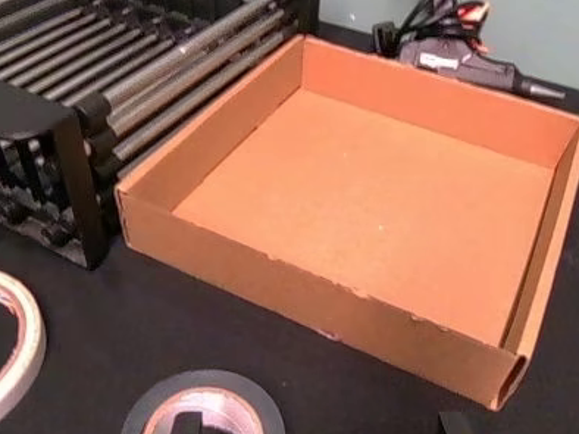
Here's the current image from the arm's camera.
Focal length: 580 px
Is it the case that the spot at pixel x=152, y=105 lies farther from the camera than the spot at pixel x=356, y=331?
Yes.
Range to the spot at pixel x=376, y=386? (in cm)
Estimated at 25.0 cm.
Range to the spot at pixel x=285, y=124? (in cm)
40.0 cm.
